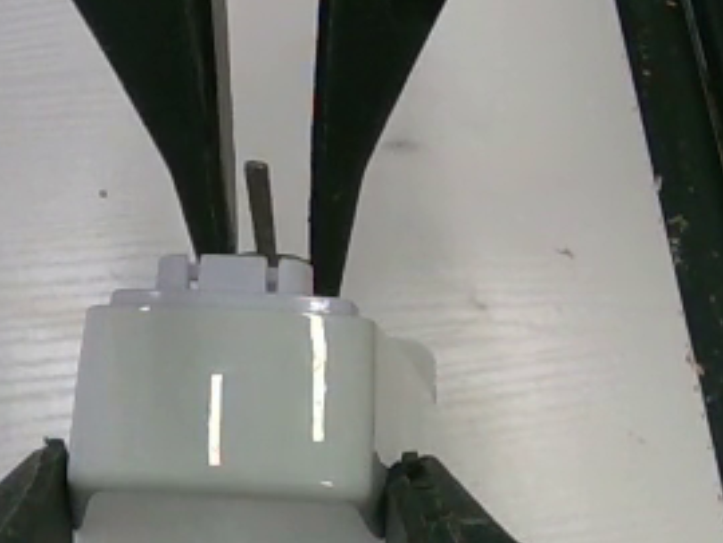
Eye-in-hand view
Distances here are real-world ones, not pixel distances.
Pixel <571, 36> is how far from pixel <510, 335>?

0.116 m

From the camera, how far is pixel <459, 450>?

0.332 m

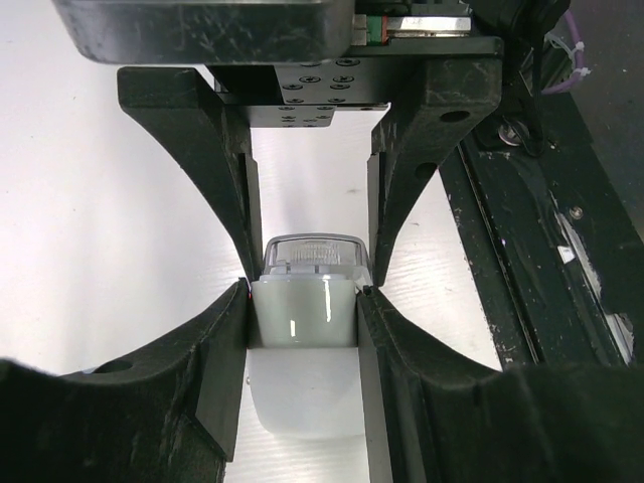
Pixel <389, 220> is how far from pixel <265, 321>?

0.066 m

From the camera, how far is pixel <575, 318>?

0.331 m

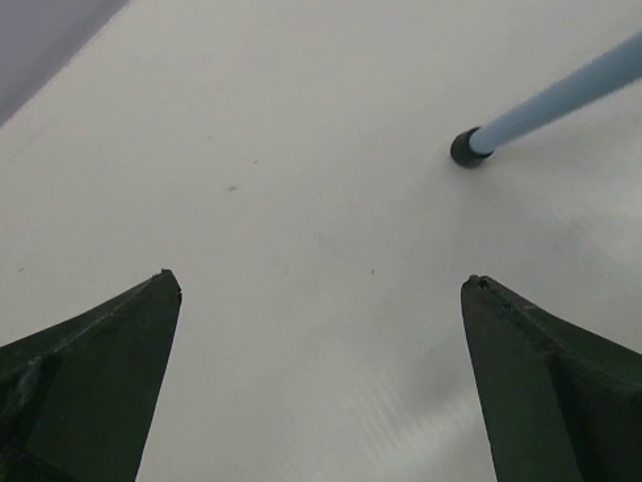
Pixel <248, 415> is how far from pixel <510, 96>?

0.241 m

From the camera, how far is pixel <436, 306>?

0.280 m

